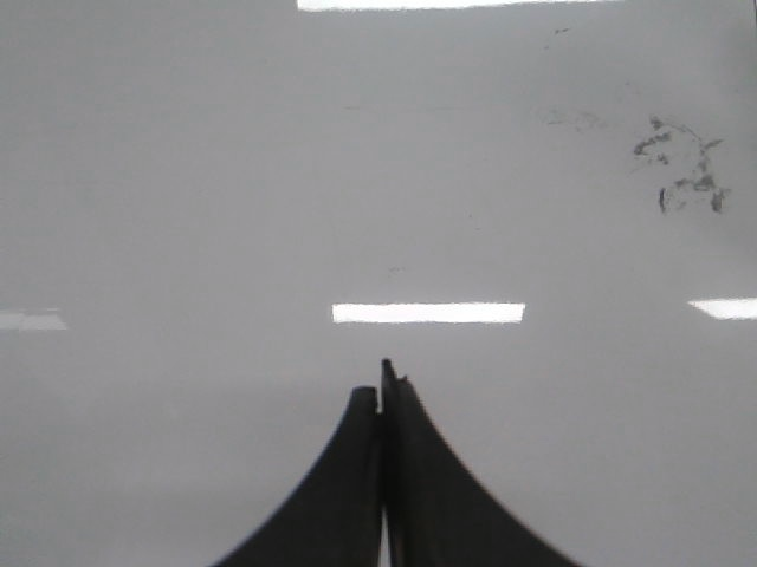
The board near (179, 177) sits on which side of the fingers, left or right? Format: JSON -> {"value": "left"}
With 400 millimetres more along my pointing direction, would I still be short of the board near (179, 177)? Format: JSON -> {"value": false}
